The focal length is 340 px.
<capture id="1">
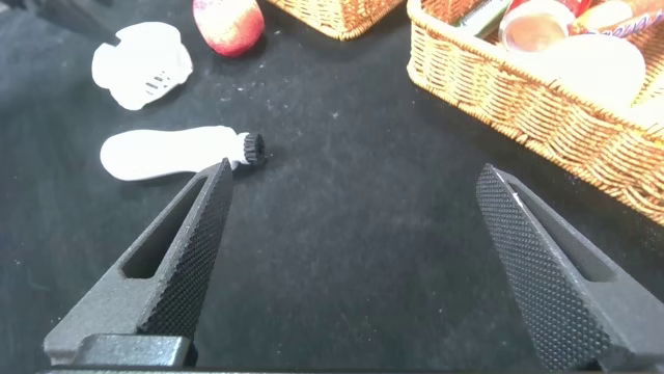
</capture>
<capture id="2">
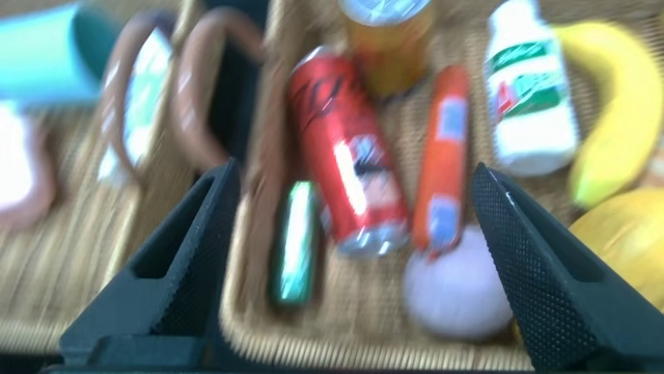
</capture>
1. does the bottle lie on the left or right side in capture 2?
right
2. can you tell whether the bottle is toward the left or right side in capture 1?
left
